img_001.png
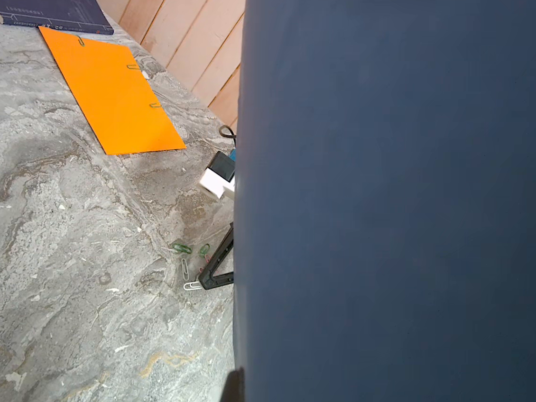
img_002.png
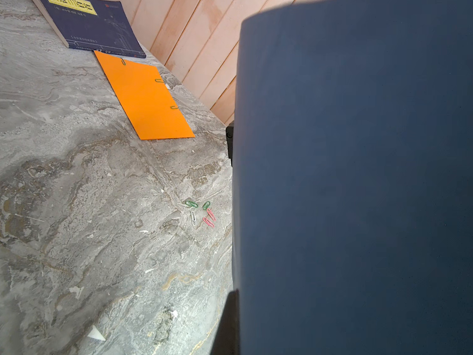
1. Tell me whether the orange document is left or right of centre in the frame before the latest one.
left
